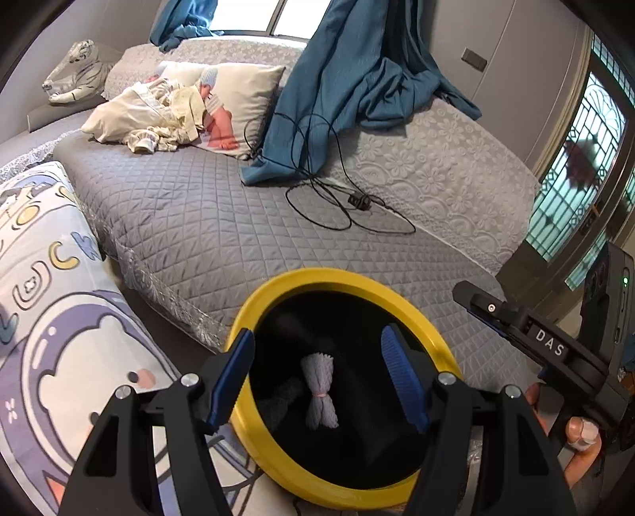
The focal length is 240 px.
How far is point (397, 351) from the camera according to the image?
100 millimetres

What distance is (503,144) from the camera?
632 millimetres

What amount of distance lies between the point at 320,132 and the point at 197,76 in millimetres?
630

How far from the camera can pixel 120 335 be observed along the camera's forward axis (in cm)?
14.9

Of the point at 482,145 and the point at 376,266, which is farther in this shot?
the point at 482,145

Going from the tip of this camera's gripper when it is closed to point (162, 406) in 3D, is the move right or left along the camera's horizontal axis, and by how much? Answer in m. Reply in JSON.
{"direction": "left", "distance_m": 0.056}

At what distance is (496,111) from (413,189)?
2.165 feet

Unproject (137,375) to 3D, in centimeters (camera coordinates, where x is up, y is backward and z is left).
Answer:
(-7.8, -13.1, 13.3)

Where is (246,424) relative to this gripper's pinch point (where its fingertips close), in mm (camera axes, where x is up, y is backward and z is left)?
(-70, -6, 48)

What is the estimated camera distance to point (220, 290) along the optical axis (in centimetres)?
39.6

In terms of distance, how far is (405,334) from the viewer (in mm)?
313

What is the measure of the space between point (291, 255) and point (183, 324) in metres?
0.302

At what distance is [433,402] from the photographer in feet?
0.229

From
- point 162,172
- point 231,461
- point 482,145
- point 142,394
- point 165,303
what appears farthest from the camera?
point 482,145

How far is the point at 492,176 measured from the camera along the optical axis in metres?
0.659

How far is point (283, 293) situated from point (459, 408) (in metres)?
0.207

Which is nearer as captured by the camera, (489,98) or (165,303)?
(165,303)

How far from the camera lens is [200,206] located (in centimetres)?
46.1

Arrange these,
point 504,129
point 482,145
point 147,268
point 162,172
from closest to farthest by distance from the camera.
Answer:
point 147,268 → point 162,172 → point 482,145 → point 504,129

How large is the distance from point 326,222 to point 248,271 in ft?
0.899

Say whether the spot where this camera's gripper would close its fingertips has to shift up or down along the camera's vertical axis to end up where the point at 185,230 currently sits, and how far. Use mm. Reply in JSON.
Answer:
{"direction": "up", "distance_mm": 111}

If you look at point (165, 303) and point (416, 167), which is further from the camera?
point (416, 167)

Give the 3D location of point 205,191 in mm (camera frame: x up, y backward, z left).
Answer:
(187, -514, 265)

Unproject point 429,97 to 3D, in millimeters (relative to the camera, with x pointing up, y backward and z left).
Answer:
(606, -634, -393)

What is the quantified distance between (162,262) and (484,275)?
96.8 cm

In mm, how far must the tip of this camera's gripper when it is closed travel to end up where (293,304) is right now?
136

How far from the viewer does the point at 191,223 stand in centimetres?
42.1
